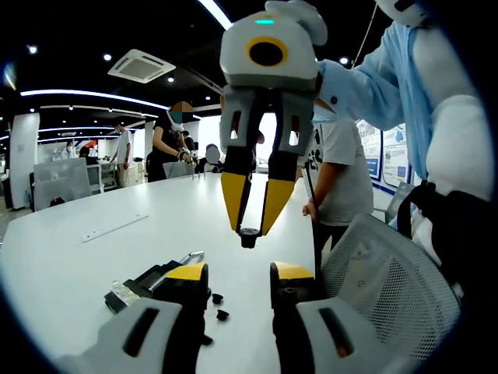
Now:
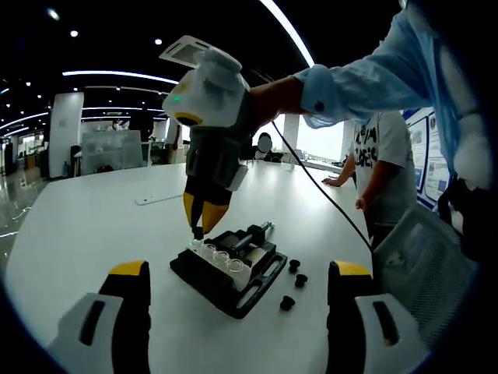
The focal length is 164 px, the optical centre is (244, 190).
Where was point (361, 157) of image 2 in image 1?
[306, 160]
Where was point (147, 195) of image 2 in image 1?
[90, 230]
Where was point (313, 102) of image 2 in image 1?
moved
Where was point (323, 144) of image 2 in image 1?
hidden
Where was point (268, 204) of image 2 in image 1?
[204, 226]
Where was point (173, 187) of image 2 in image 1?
[115, 218]
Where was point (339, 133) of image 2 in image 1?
hidden
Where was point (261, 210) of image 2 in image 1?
[194, 235]
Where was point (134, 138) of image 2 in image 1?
[80, 166]
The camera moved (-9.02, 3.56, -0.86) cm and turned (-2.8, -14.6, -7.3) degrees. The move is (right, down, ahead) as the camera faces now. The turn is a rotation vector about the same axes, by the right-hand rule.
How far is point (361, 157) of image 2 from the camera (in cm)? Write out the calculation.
Same point in image 1: (306, 160)
Lens distortion: too large to triangulate
Depth by eye ≈ 69.3 cm
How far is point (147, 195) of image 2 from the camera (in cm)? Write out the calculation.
Same point in image 1: (90, 230)
Lens distortion: too large to triangulate
Depth by eye ≈ 47.5 cm
